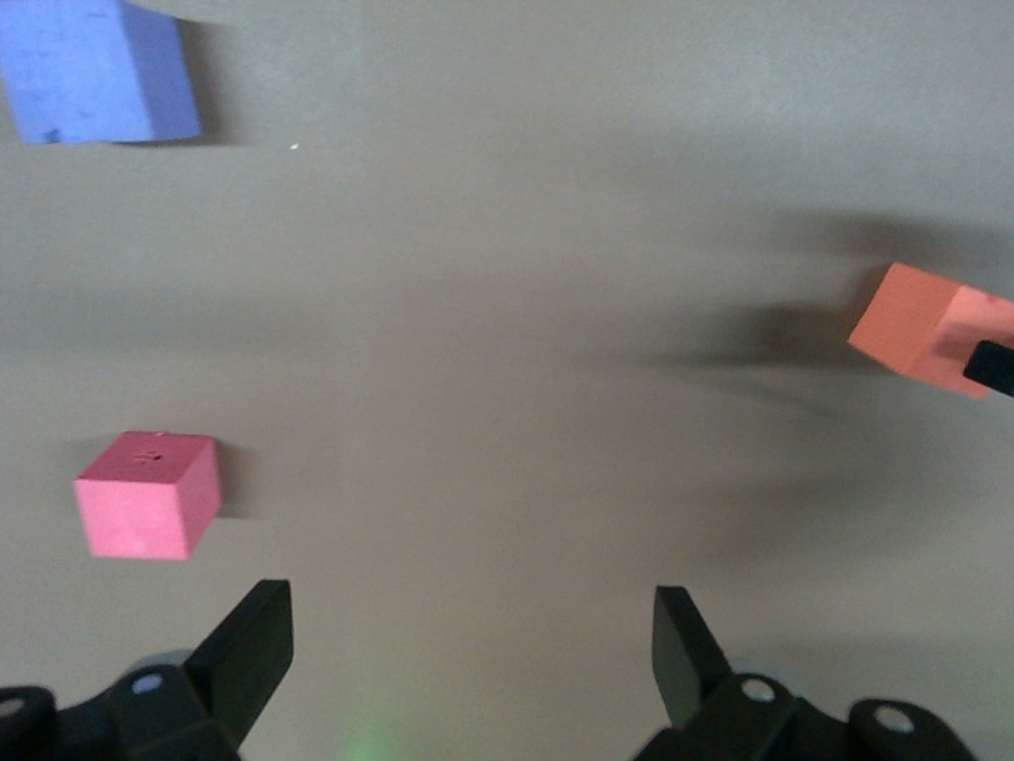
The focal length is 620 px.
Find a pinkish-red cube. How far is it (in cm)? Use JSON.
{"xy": [144, 495], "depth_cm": 37.8}
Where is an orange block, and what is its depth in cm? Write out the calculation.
Pixel: (927, 324)
Endpoints: (918, 379), (951, 280)
Span in the image = √((951 - 918)² + (379 - 280)²) = 104 px
Physical span ≈ 6.1 cm
Distance from the camera = focal length · physical span / span in the image = 620 · 6.1 / 104 = 36.4 cm
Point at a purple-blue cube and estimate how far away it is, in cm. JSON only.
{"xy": [95, 72], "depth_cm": 28.2}
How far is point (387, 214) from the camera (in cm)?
37.2
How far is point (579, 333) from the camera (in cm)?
41.0
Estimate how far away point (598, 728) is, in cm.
57.7
